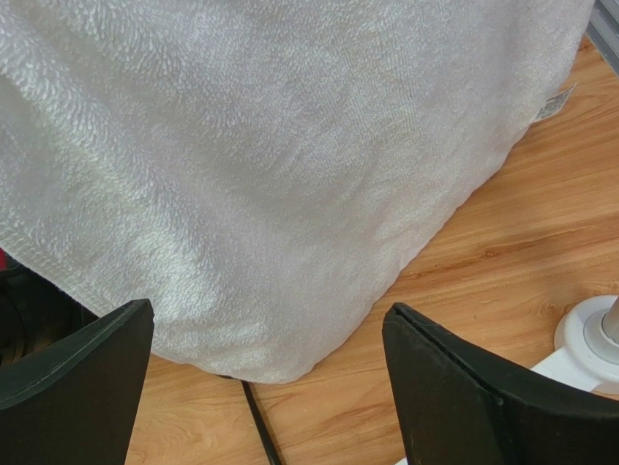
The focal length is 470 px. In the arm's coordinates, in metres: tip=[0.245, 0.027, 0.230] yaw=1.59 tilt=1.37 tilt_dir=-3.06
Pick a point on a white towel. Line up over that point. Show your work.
White towel: pixel (212, 151)
Spot straight below the gripper: (361, 416)
Offset right in the image ≈ -0.014 m
Offset up in the image ≈ 0.056 m
Image right, in the arm's axes = (cos(yaw), sin(yaw)) = (cos(1.59), sin(1.59)) = (-0.019, 1.000)
Image up, in the arm's axes = (-sin(yaw), cos(yaw)) = (-1.000, -0.019)
Move = offset right × image right + offset up × image up = -0.014 × (-0.019, 1.000) + 0.056 × (-1.000, -0.019) = (-0.056, -0.015) m
Goal = tip + move = (0.245, 0.027) + (-0.056, -0.015) = (0.189, 0.012) m
Length of the move = √((-0.056)² + (-0.015)²) = 0.058 m
Already lined up (within 0.02 m)? 0.058 ≥ 0.02, so no
